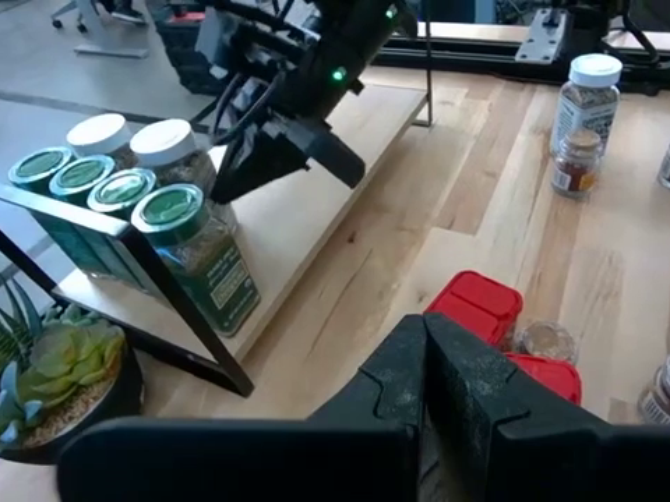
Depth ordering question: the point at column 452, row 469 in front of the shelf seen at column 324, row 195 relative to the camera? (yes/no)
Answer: Yes
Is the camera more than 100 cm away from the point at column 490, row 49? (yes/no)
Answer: No
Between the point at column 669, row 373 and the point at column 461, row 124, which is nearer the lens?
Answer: point at column 669, row 373
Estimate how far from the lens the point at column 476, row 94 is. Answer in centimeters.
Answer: 61.2
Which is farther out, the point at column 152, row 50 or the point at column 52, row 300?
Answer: point at column 152, row 50
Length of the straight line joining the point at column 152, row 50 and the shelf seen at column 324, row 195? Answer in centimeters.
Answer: 378.2
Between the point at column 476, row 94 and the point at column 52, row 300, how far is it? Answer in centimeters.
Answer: 55.0
